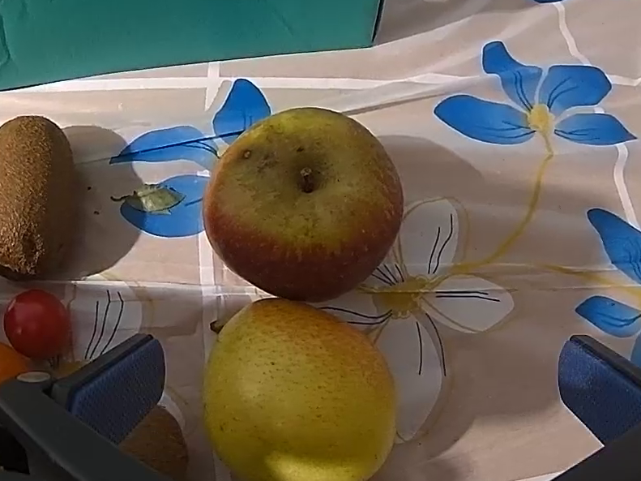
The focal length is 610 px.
Would a person carrying the kiwi over to the yellow-red apple have to move it toward the right or the left side of the photo? Right
In the picture, is the yellow-red apple further left or further right than the small brown fruit @ (159, 446)? Right
in the image, relative to the small brown fruit @ (159, 446), is the yellow pear left or right? Right
Is the yellow-red apple too wide for the robot's fingers, which open to 30 mm? (Y/N) Y
If someone slid the yellow-red apple over to the yellow pear, would it travel up or down in the frame? Down
